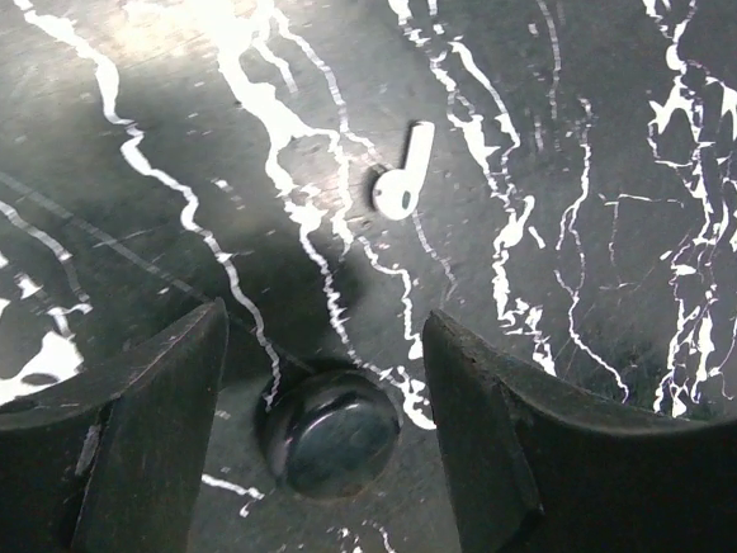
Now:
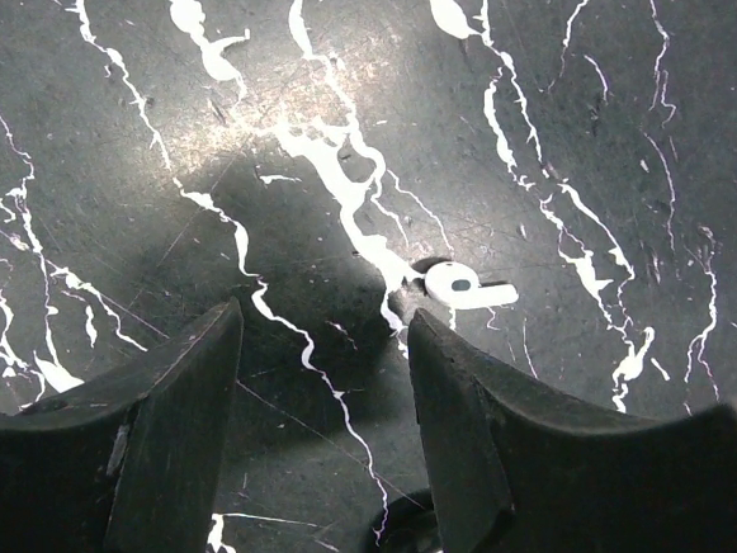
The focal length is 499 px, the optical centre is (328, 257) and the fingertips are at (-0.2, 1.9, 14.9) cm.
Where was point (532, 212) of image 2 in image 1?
[422, 70]
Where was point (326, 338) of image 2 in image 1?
[210, 195]
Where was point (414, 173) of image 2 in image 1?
[303, 16]
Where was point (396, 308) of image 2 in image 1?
[285, 165]
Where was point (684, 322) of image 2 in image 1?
[560, 193]
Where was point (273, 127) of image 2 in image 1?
out of view
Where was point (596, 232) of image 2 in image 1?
[485, 97]
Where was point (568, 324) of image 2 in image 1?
[455, 190]
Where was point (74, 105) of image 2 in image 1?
out of view
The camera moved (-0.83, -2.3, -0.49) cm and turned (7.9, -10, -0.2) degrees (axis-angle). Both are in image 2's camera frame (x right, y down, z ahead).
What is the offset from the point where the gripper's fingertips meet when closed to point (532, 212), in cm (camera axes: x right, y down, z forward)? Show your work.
Same point in image 1: (422, 70)
Lens distortion: small
With the camera's turn undone = (422, 70) rotated by (-7.9, 10, 0.2) degrees = (511, 139)
Disparity in y = 139 − 212 = -73 px
Pixels from centre = 139 − 257 = -118 px
Depth = (focal length × move down − pixels from centre × move ahead) ÷ disparity = (499 × (-2.3) − (-118) × (-0.49)) ÷ (-73) = (-1147.7 − 57.82) ÷ (-73) = -1205.52 ÷ (-73) = 16.5 cm
Right of the camera = (x − centre x) × depth ÷ focal length = (532 − 328) × 16.5 ÷ 499 = 6.7 cm
Down from the camera = (y − centre y) × depth ÷ focal length = (212 − 257) × 16.5 ÷ 499 = -1.5 cm
Offset = (right, down, depth) − fingertips = (6.7, -1.5, 16.5) − (-0.2, 1.9, 14.9) = (6.9, -3.4, 1.6) cm
Would the fingertips close on that exact spot? no
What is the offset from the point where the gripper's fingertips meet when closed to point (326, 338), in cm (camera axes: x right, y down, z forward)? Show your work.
Same point in image 1: (210, 195)
Lens distortion: small
With the camera's turn undone = (210, 195) rotated by (-7.9, 10, 0.2) degrees = (300, 265)
Disparity in y = 265 − 338 = -73 px
Pixels from centre = 265 − 257 = 8 px
Depth = (focal length × move down − pixels from centre × move ahead) ÷ disparity = (499 × (-2.3) − 8 × (-0.49)) ÷ (-73) = (-1147.7 − (-3.92)) ÷ (-73) = -1143.78 ÷ (-73) = 15.7 cm
Right of the camera = (x − centre x) × depth ÷ focal length = (326 − 328) × 15.7 ÷ 499 = -0.1 cm
Down from the camera = (y − centre y) × depth ÷ focal length = (338 − 257) × 15.7 ÷ 499 = 2.5 cm
Offset = (right, down, depth) − fingertips = (-0.1, 2.5, 15.7) − (-0.2, 1.9, 14.9) = (0.1, 0.6, 0.8) cm
Would the fingertips close on that exact spot? maybe
